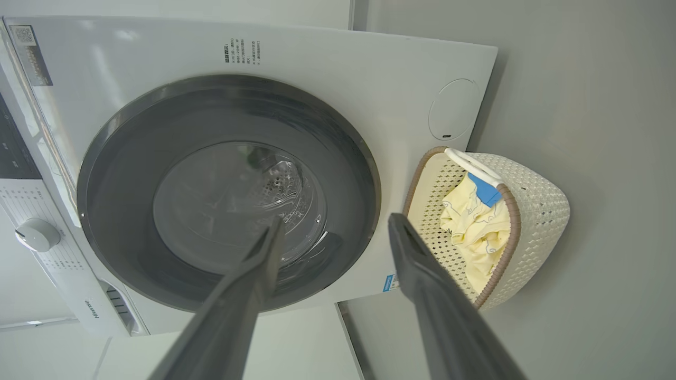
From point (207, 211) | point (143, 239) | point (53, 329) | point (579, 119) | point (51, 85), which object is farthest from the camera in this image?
point (53, 329)

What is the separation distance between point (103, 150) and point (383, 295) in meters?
0.970

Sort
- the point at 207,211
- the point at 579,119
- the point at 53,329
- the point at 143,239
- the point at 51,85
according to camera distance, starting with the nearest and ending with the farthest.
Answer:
the point at 51,85 < the point at 579,119 < the point at 143,239 < the point at 207,211 < the point at 53,329

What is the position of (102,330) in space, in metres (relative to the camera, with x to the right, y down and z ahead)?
(-0.477, 0.291, 0.514)

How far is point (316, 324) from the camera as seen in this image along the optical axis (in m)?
1.330

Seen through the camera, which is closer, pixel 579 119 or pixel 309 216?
pixel 579 119

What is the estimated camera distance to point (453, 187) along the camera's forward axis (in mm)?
543

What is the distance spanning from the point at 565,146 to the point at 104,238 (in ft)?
2.308

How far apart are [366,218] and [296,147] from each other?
0.195 m

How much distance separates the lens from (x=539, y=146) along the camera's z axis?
1.389ft

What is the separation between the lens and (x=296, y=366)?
1.144m

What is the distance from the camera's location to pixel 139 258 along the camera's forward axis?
426 millimetres

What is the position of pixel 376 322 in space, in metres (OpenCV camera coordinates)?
(0.170, 0.574, 1.115)

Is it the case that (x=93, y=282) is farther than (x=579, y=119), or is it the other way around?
(x=93, y=282)

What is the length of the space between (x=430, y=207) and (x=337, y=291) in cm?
30.3

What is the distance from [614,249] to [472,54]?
13.87 inches

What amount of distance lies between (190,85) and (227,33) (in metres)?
0.081

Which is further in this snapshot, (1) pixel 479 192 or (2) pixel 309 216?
(2) pixel 309 216

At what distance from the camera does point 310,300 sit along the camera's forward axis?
0.632 meters

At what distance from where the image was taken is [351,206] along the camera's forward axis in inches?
19.16

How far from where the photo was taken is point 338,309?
1417 mm

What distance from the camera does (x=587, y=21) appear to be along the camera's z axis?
34.3 cm

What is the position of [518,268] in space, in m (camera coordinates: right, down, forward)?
(0.264, 0.117, 0.376)
